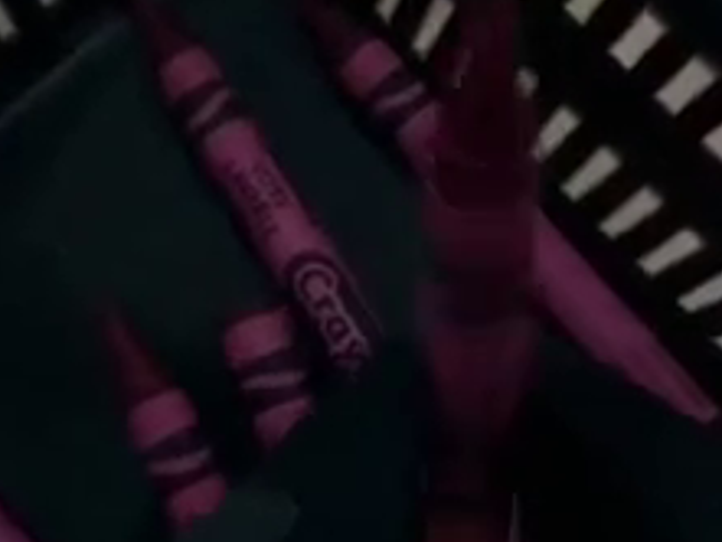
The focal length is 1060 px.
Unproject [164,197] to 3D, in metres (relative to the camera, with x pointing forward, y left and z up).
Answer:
(0.141, 0.026, 0.010)

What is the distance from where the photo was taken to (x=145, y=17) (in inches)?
5.60

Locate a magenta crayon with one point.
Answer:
(468,324)

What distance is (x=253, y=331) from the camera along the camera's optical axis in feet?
0.442

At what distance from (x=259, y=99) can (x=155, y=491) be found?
0.053 m

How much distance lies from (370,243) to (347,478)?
72 mm

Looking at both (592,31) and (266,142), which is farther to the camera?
(266,142)

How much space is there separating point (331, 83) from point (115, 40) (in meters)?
0.030

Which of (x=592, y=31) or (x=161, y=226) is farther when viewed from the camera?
(x=161, y=226)

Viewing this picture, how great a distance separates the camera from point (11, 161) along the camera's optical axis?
0.140 meters

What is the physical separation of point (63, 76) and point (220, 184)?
1.06 inches

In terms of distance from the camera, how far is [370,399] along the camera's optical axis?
8.7 centimetres

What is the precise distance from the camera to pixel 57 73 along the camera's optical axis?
0.468ft

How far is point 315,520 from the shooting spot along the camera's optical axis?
6.7 cm

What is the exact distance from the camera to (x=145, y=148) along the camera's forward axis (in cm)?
14.2

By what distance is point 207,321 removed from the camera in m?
0.139

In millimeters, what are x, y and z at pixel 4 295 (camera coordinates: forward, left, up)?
(137, 46, -3)
